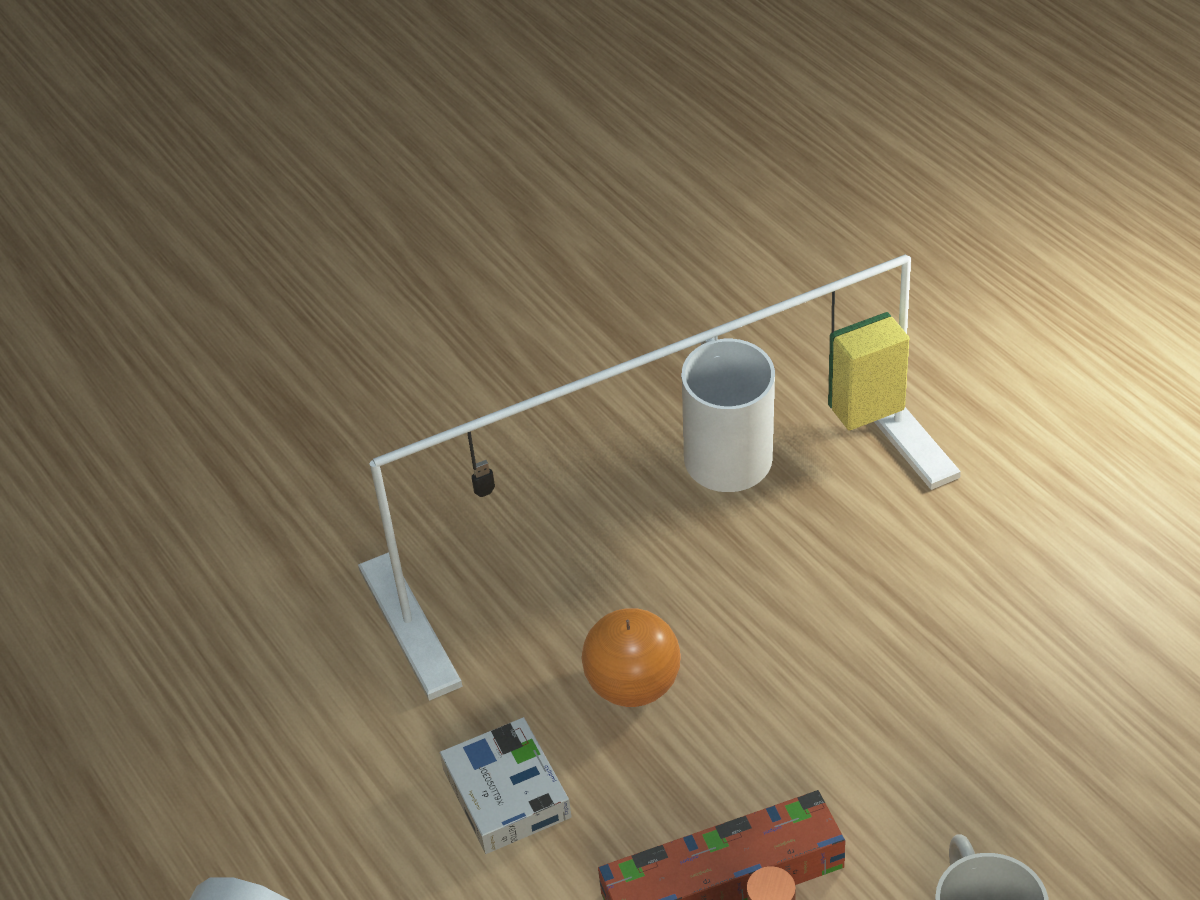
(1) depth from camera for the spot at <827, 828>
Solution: around 1.53 m
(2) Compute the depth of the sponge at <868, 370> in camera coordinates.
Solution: around 1.73 m
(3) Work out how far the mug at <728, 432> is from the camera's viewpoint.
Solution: around 1.65 m
